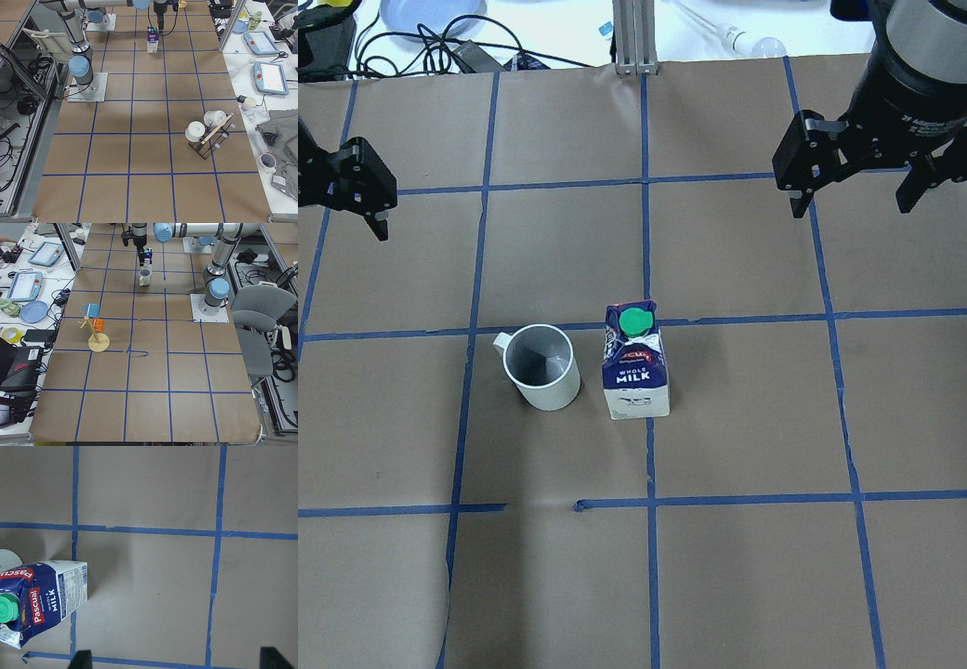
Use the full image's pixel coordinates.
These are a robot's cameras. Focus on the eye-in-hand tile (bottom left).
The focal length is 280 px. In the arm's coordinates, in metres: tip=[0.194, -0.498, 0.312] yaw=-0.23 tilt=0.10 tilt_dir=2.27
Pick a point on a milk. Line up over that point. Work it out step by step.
Milk: pixel (33, 596)
Where the gripper would land: (175, 579)
Gap right in the image ≈ -0.169 m
Gap up in the image ≈ 0.002 m
Image right, in the arm's axes = (cos(yaw), sin(yaw)) = (cos(-0.23), sin(-0.23)) = (0.974, -0.228)
Image up, in the arm's axes = (-sin(yaw), cos(yaw)) = (0.228, 0.974)
Move = gap right × image right + gap up × image up = -0.169 × (0.974, -0.228) + 0.002 × (0.228, 0.974) = (-0.164, 0.040) m
Goal = tip + move = (0.194, -0.498) + (-0.164, 0.040) = (0.030, -0.458) m
Length of the move = √((-0.164)² + 0.040²) = 0.169 m
Lined up already (within 0.02 m)? 0.169 ≥ 0.02, so no
